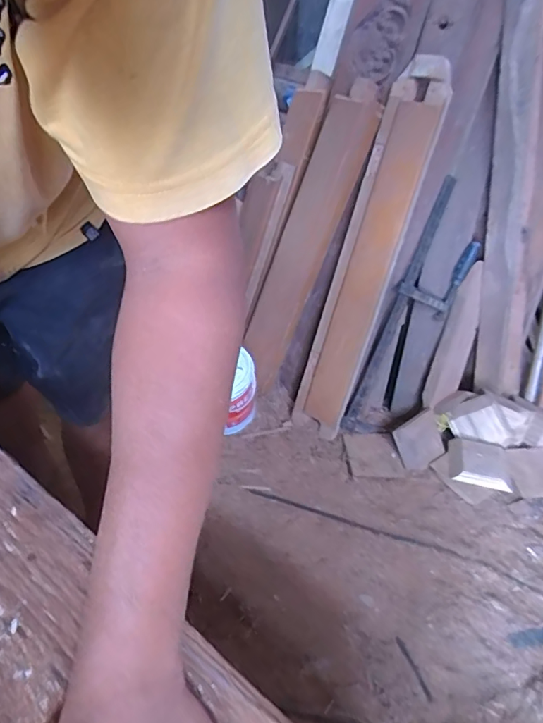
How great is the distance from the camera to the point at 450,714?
831 mm

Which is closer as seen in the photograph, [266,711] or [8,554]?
[266,711]

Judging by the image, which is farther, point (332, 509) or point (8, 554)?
point (332, 509)

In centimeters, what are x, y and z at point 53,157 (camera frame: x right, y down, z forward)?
(-14.4, -13.5, 31.0)

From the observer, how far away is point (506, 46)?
1092 mm

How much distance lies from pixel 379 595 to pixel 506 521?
356 mm

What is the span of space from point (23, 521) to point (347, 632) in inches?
31.35

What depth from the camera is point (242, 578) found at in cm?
102.8

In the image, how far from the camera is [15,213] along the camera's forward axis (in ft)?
1.095

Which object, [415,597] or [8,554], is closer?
[8,554]

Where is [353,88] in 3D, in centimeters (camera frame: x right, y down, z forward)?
(19.9, -66.0, 113.2)

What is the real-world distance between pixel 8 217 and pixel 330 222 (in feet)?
3.190

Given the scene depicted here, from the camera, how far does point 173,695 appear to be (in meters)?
0.252

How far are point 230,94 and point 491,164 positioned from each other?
43.46 inches

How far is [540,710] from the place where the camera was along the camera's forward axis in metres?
0.830

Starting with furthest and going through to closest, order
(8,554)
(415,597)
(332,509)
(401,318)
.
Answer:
(401,318), (332,509), (415,597), (8,554)

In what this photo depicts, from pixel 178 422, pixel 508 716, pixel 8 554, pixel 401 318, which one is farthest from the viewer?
pixel 401 318

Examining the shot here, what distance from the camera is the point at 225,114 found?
234 millimetres

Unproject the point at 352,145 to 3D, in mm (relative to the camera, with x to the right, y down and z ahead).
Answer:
(198, -531, 1150)

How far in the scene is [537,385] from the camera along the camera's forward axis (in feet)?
4.326

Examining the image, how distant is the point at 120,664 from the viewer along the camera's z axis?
23.7cm

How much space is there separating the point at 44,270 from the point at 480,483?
3.476ft

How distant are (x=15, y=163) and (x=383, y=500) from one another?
3.448 ft
